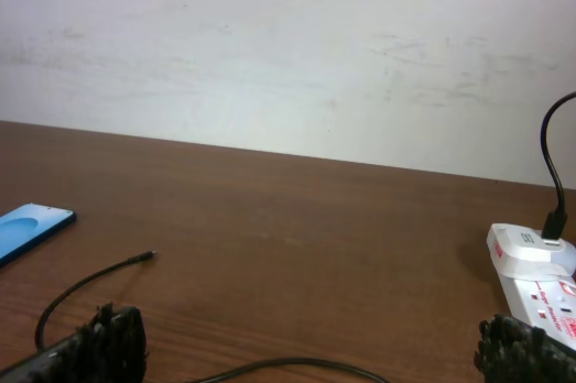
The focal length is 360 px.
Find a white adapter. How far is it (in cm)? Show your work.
Position in the image: (535, 262)
Opposite edges: (509, 307), (575, 284)
Span in pixels = sqrt((575 - 509)^2 + (307 - 284)^2) = 70 px
Actual span: about 6.6 cm
Distance = focal length * actual span / span in pixels = 360 * 6.6 / 70 = 33.9 cm
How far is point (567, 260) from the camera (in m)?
0.33
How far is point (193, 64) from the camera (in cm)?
59.5
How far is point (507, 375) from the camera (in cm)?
8.5
